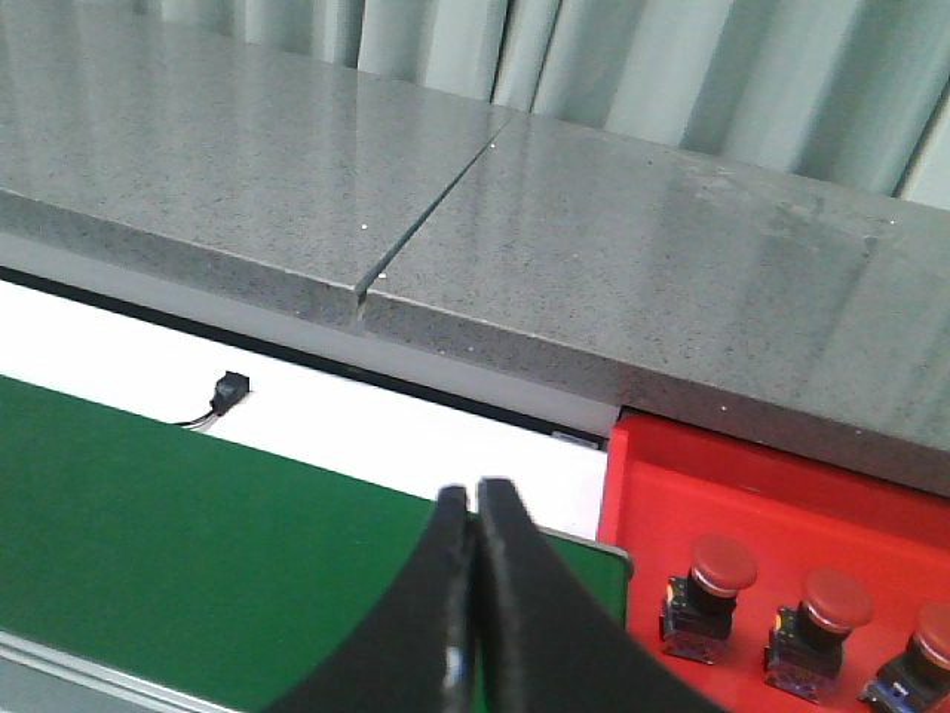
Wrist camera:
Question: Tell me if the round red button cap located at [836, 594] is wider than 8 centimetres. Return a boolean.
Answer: False

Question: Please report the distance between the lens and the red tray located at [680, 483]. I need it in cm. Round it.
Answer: 58 centimetres.

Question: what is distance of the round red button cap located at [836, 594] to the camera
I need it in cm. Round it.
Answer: 41 centimetres.

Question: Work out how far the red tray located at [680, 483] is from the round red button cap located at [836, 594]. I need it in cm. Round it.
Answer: 18 centimetres.

